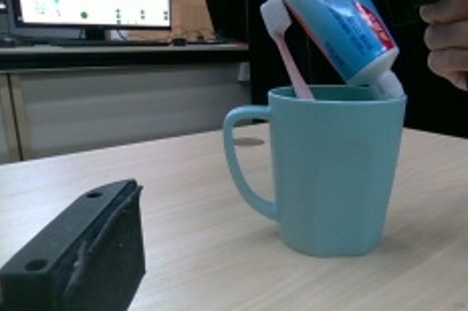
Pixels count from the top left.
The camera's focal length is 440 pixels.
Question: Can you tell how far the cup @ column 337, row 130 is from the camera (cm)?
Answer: 24.7 cm.

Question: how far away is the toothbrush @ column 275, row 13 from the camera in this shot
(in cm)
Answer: 31.1 cm.

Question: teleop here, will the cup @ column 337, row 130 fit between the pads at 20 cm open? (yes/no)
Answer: Yes.

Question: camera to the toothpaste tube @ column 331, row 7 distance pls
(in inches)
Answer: 10.0 in.

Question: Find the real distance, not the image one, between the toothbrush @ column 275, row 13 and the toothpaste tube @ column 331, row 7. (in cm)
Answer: 6.7 cm.

